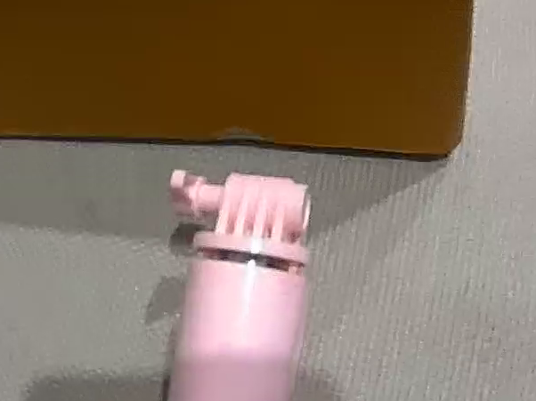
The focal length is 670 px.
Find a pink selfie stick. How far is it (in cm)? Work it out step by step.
Pixel: (235, 355)
Edge pixels: (168, 387), (290, 400)
Apparent span = sqrt((290 - 168)^2 + (400 - 387)^2) = 123 px
Physical span ≈ 2.6 cm
Distance from the camera = focal length * physical span / apparent span = 670 * 2.6 / 123 = 14.2 cm
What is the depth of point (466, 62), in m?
0.149
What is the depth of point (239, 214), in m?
0.141
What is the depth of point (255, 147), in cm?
21.0
